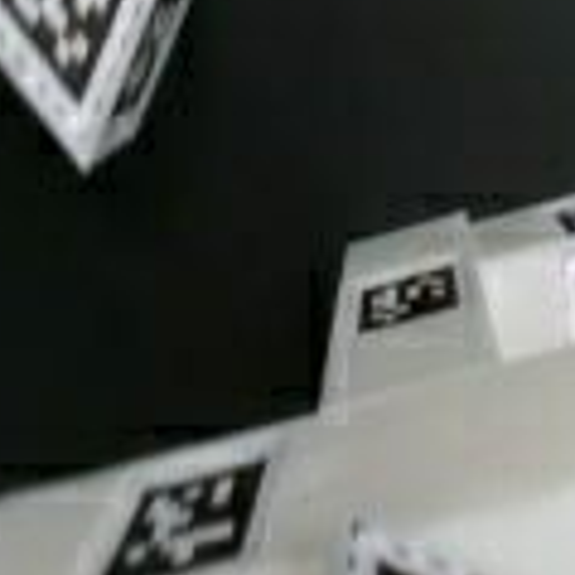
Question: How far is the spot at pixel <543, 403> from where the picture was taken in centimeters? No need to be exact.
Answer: 10 cm

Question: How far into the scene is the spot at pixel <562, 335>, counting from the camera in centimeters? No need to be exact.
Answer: 16 cm

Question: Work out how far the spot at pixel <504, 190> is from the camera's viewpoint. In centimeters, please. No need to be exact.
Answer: 18 cm

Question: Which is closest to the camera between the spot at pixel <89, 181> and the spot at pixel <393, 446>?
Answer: the spot at pixel <393, 446>

